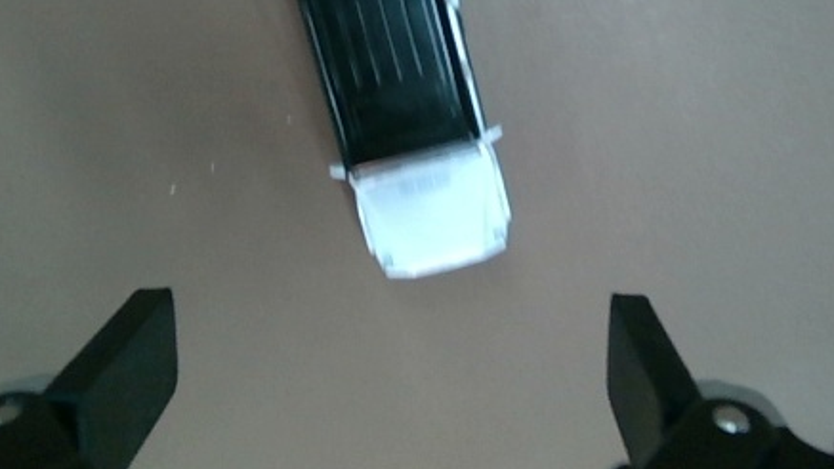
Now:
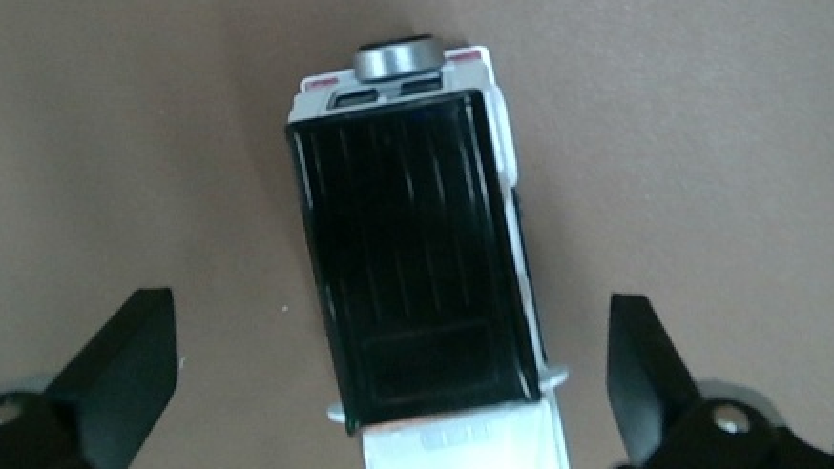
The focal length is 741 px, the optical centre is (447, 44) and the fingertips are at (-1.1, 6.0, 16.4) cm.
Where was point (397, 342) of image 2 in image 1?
[374, 103]
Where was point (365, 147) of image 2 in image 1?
out of view
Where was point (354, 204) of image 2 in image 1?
[337, 7]
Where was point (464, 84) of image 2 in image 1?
out of view
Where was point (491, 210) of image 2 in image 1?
[436, 6]
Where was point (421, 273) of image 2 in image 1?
[387, 53]
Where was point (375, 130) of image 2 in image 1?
out of view
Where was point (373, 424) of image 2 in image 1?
[362, 163]
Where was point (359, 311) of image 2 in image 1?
[345, 83]
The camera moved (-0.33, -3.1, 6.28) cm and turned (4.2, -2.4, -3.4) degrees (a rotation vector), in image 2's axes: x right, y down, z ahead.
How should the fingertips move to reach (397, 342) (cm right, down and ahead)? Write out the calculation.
Same point in image 1: (374, 103)
Lens distortion: small
Corrected for the turn = (374, 103) rotated by (-4.2, 2.4, 3.4) degrees = (400, 154)
Shift in y = 154 - 342 = -188 px
Pixels from centre = 154 - 44 = 110 px
Depth = (focal length · move down - pixels from centre · move ahead) / shift = (741 · (-3.1) - 110 · 6.28) / (-188) = (-2297.1 - 690.8) / (-188) = -2987.9 / (-188) = 15.9 cm
Right of the camera = (x - centre x) · depth / focal length = (397 - 447) · 15.9 / 741 = -1.1 cm
Down from the camera = (y - centre y) · depth / focal length = (342 - 44) · 15.9 / 741 = 6.4 cm
Offset = (right, down, depth) - fingertips = (-1.1, 6.4, 15.9) - (-1.1, 6.0, 16.4) = (0.0, 0.4, -0.5) cm
Would closing now pinch that exact spot? yes
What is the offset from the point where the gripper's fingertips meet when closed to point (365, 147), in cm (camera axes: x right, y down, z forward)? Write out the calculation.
Same point in image 1: out of view, so can't triangulate
Depth by eye ≈ 15.9 cm
Right of the camera = (x - centre x) · depth / focal length = (365 - 447) · 15.9 / 741 = -1.8 cm
Down from the camera = (y - centre y) · depth / focal length = (147 - 44) · 15.9 / 741 = 2.2 cm
Offset = (right, down, depth) - fingertips = (-1.8, 2.2, 15.9) - (-1.1, 6.0, 16.4) = (-0.7, -3.8, -0.5) cm
Would closing now pinch that exact spot? no
